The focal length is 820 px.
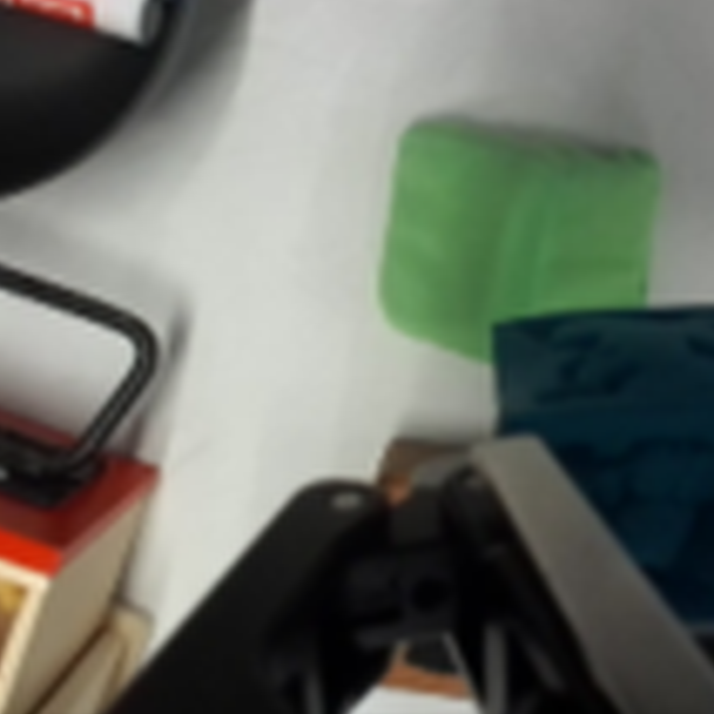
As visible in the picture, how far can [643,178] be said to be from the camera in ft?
0.910

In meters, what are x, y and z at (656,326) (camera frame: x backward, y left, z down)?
(-0.147, -0.056, -0.006)

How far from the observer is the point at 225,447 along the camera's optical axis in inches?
13.61

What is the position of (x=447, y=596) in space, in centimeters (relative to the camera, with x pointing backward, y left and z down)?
(-11.1, -1.3, 3.2)

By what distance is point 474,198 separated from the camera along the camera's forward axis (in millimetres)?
266

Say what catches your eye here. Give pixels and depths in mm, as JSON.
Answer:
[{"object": "cube", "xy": [683, 468], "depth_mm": 117}]

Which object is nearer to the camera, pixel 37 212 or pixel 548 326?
pixel 548 326

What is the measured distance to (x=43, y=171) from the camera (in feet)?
0.876

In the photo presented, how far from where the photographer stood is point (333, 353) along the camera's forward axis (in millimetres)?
329

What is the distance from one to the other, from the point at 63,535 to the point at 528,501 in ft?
0.715

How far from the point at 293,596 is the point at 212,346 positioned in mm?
249

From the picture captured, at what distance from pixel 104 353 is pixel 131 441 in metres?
0.037

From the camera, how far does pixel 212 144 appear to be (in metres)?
0.317

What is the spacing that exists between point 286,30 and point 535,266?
130 mm

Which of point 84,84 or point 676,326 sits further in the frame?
point 84,84

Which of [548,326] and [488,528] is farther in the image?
[548,326]

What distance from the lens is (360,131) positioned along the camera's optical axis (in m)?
0.306

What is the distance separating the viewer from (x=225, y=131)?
0.315 m
